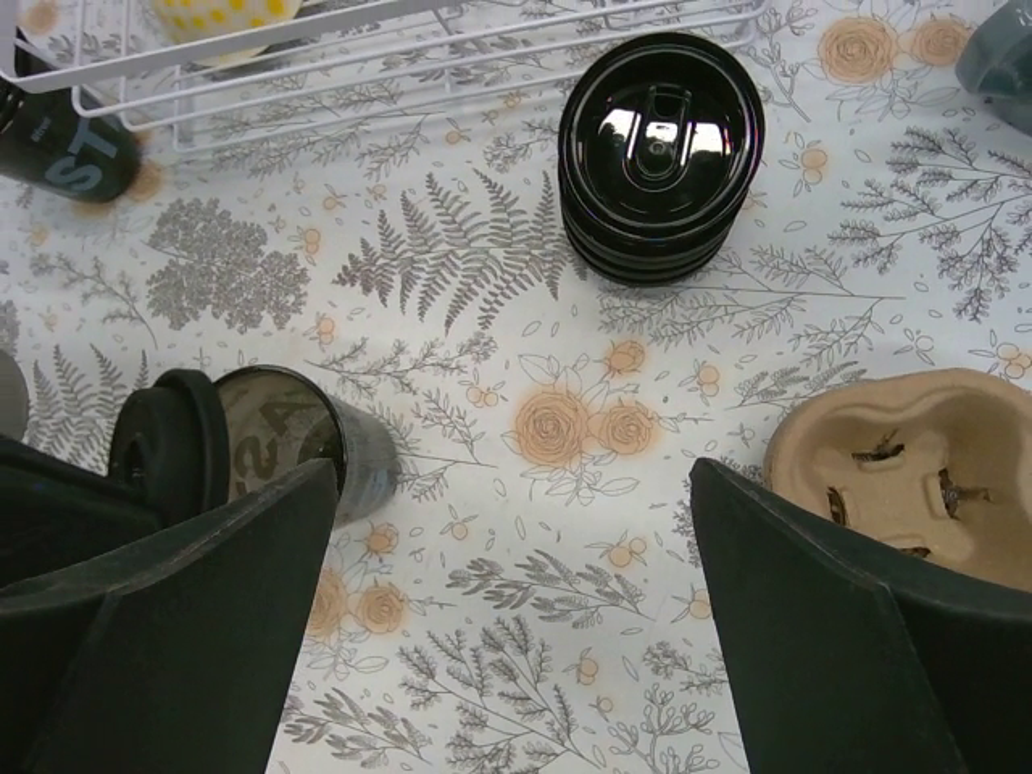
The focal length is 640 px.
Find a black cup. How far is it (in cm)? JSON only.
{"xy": [76, 157], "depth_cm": 38.9}
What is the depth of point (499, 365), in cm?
36.3
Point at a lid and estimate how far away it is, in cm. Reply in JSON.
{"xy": [661, 133], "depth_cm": 29.1}
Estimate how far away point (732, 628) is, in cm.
12.0
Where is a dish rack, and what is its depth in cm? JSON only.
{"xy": [349, 63], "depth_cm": 41.1}
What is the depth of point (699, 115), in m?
0.287
